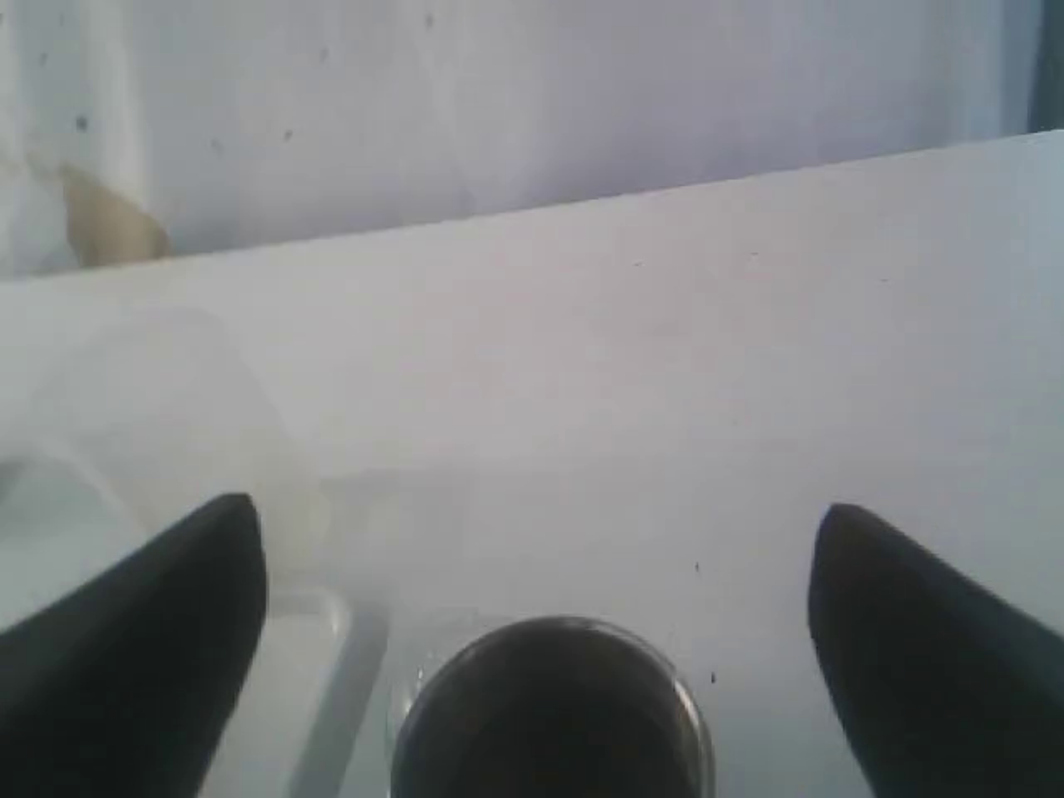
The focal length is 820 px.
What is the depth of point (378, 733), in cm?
38.3
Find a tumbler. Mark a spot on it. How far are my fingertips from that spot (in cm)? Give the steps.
Where the fingertips would meet: at (540, 592), depth ~ 12.0 cm
Tumbler: at (549, 717), depth ~ 26.7 cm
Ahead = object depth - fingertip depth = 26.7 - 12.0 = 14.7 cm
Right of the fingertips ~ 0.5 cm
Down from the fingertips ~ 8.1 cm
Distance = sqrt(ahead**2 + right**2 + down**2) = sqrt(14.7**2 + 0.5**2 + 8.1**2) = 16.8 cm
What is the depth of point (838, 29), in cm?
67.8
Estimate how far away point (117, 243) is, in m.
0.867
